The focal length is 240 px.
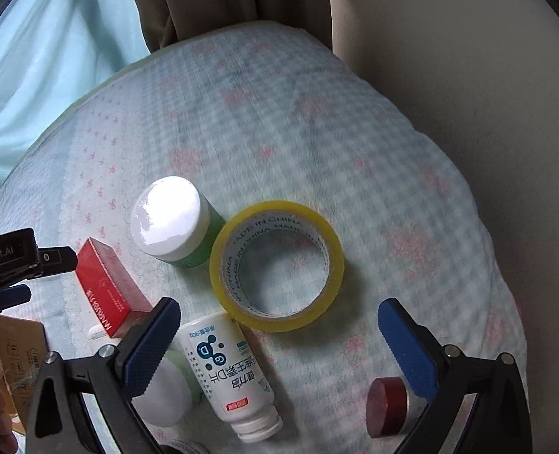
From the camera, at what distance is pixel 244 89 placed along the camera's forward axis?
28.8cm

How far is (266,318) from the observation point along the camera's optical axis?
0.156 m

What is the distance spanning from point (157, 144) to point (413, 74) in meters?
0.486

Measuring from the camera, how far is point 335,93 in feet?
0.912

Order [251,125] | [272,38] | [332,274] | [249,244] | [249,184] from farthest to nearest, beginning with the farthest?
1. [272,38]
2. [251,125]
3. [249,184]
4. [249,244]
5. [332,274]

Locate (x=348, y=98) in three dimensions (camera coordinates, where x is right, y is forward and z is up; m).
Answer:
(0.095, 0.275, 0.176)

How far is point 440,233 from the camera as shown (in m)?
0.200

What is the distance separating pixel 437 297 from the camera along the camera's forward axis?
0.586 ft

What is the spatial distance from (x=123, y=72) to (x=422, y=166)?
622 mm

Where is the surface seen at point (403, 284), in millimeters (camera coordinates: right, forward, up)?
(113, 187, -51)

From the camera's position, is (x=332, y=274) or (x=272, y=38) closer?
(x=332, y=274)

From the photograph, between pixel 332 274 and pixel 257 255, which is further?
pixel 257 255

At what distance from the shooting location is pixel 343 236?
207mm

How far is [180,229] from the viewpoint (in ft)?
0.556

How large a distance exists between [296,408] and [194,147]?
0.297 meters

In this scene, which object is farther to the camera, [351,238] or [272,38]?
[272,38]

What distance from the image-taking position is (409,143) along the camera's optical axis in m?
0.245

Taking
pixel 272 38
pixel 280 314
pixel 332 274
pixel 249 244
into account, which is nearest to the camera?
pixel 332 274

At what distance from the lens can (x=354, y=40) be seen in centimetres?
43.3

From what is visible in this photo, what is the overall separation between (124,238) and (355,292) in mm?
253

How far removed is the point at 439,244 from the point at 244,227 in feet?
0.625

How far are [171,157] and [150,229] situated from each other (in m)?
0.125

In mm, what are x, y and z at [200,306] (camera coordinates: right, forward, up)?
(-73, 199, -73)
